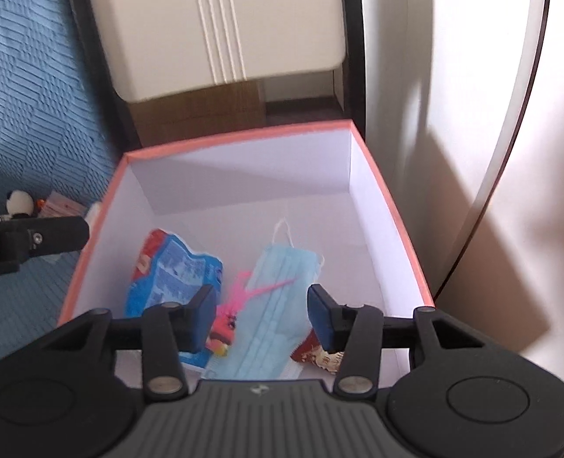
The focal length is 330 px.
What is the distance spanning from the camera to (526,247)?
25.4 cm

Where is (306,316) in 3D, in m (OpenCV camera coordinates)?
(0.026, 0.090, 0.327)

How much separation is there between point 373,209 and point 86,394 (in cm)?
34.4

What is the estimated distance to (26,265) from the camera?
426 millimetres

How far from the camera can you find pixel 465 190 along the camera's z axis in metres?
0.359

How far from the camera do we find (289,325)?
32.7cm

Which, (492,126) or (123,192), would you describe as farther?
(123,192)

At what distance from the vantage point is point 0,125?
0.352 m

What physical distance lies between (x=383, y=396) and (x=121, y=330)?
68 mm

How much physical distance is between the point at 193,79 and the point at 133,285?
0.253 metres

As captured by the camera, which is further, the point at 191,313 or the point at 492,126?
the point at 492,126

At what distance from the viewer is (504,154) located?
10.60 inches

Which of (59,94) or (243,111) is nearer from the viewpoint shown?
(59,94)

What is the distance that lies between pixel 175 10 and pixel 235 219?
28.8cm

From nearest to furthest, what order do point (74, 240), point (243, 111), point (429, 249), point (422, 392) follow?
point (422, 392) < point (74, 240) < point (429, 249) < point (243, 111)

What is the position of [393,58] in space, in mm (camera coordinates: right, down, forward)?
(223, -330, 550)

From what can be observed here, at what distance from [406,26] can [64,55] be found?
0.536 metres

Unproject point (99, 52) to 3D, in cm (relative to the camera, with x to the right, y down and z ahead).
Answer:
(-22.1, -21.5, 30.9)

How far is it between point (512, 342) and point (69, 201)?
0.671 m

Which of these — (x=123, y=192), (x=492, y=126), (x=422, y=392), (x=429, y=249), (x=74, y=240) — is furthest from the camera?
(x=429, y=249)

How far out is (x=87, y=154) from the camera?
407 millimetres

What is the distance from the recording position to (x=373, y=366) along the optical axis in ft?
0.214

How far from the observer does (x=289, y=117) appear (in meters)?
1.229
